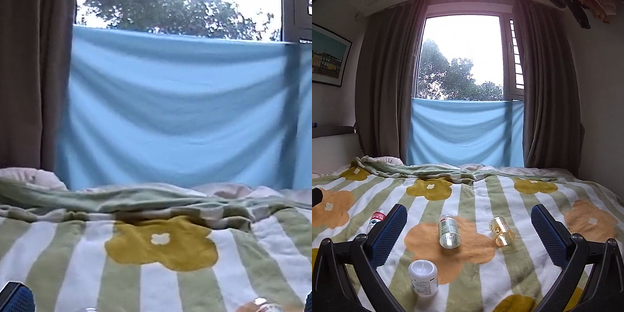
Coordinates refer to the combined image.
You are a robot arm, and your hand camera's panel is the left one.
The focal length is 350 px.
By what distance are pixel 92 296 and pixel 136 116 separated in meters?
0.869

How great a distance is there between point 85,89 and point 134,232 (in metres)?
0.706

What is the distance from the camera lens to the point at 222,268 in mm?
648

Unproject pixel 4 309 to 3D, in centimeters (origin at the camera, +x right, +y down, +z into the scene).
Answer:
(-4.6, 4.5, 9.0)

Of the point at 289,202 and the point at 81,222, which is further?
the point at 289,202

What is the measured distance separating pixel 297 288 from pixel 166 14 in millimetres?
1120

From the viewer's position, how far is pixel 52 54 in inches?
44.02

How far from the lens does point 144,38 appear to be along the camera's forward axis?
128.4 cm

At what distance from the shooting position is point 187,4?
1.308 meters

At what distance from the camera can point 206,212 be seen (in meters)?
0.831

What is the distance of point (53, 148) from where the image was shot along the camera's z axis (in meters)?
1.217

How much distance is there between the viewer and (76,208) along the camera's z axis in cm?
85.9

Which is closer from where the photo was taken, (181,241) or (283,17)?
(181,241)

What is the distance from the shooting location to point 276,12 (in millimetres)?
1336

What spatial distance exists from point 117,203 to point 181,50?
70.3 centimetres

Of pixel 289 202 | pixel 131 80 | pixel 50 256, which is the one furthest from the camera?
pixel 131 80

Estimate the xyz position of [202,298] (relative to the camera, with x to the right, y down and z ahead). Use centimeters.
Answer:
(7.7, 23.9, 54.6)

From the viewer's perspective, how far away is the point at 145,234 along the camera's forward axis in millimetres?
785

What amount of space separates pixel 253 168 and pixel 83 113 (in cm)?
70.9

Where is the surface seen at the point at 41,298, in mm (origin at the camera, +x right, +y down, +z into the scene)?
(-193, 231, 519)

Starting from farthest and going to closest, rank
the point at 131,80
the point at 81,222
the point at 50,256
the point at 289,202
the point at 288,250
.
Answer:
1. the point at 131,80
2. the point at 289,202
3. the point at 81,222
4. the point at 288,250
5. the point at 50,256

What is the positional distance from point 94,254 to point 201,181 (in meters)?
0.755

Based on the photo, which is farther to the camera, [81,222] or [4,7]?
[4,7]
